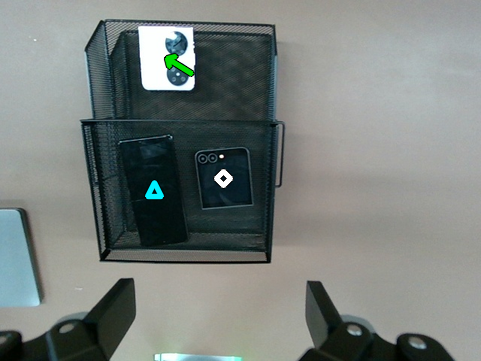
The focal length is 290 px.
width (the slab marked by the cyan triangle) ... 6.9 cm
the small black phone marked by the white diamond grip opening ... 7.0 cm
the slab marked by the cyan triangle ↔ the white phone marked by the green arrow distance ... 18.4 cm
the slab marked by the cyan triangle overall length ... 15.2 cm
